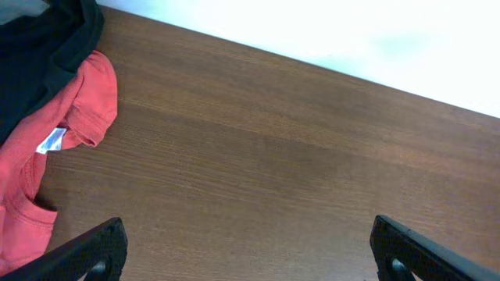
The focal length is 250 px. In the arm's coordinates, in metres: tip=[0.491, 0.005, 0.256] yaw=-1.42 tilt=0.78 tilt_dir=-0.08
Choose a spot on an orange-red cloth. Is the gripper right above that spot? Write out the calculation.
Orange-red cloth: at (80, 110)
Going straight down, the gripper lands at: (205, 220)
Offset right in the image ≈ -0.163 m
Offset up in the image ≈ 0.129 m
Image right, in the arm's axes = (cos(yaw), sin(yaw)) = (cos(-1.42), sin(-1.42)) = (0.150, -0.989)
Image up, in the arm's axes = (-sin(yaw), cos(yaw)) = (0.989, 0.150)
Move = offset right × image right + offset up × image up = -0.163 × (0.150, -0.989) + 0.129 × (0.989, 0.150) = (0.103, 0.181) m
Target = tip + move = (0.491, 0.005) + (0.103, 0.181) = (0.594, 0.186) m
Distance to move = √(0.103² + 0.181²) = 0.208 m
Lined up (within 0.02 m)? 0.208 ≥ 0.02, so no
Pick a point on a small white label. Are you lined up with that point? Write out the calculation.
Small white label: at (51, 144)
Going straight down, the gripper lands at: (205, 220)
Offset right in the image ≈ -0.199 m
Offset up in the image ≈ 0.089 m
Image right, in the arm's axes = (cos(yaw), sin(yaw)) = (cos(-1.42), sin(-1.42)) = (0.150, -0.989)
Image up, in the arm's axes = (-sin(yaw), cos(yaw)) = (0.989, 0.150)
Move = offset right × image right + offset up × image up = -0.199 × (0.150, -0.989) + 0.089 × (0.989, 0.150) = (0.058, 0.210) m
Target = tip + move = (0.491, 0.005) + (0.058, 0.210) = (0.549, 0.215) m
Distance to move = √(0.058² + 0.210²) = 0.218 m
Lined up (within 0.02 m)? 0.218 ≥ 0.02, so no
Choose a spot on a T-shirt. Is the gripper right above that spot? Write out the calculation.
T-shirt: at (49, 40)
Going straight down, the gripper lands at: (205, 220)
Offset right in the image ≈ -0.209 m
Offset up in the image ≈ 0.213 m
Image right, in the arm's axes = (cos(yaw), sin(yaw)) = (cos(-1.42), sin(-1.42)) = (0.150, -0.989)
Image up, in the arm's axes = (-sin(yaw), cos(yaw)) = (0.989, 0.150)
Move = offset right × image right + offset up × image up = -0.209 × (0.150, -0.989) + 0.213 × (0.989, 0.150) = (0.179, 0.239) m
Target = tip + move = (0.491, 0.005) + (0.179, 0.239) = (0.670, 0.244) m
Distance to move = √(0.179² + 0.239²) = 0.299 m
Lined up (within 0.02 m)? 0.299 ≥ 0.02, so no
